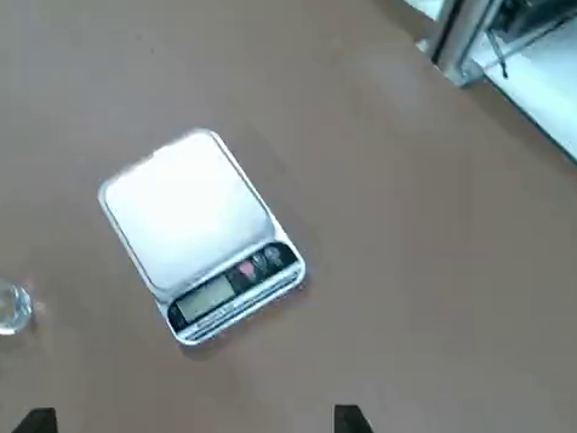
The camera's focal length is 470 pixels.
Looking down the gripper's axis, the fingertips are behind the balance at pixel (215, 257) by 31 cm.
